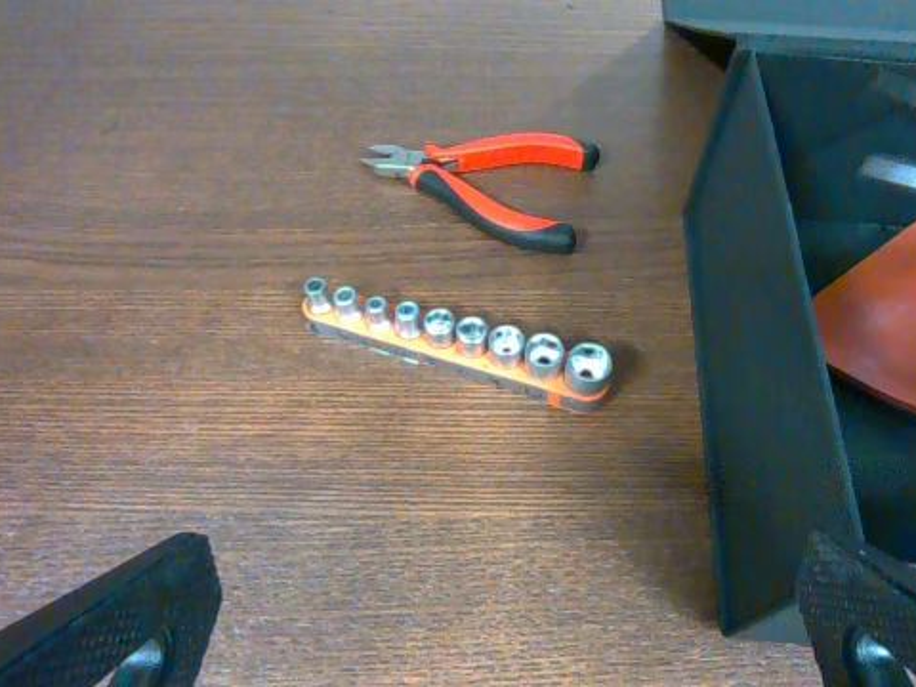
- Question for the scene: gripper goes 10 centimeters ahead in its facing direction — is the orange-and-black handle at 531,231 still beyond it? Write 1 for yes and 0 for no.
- 1
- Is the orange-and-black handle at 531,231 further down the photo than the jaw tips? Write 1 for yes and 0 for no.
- 0
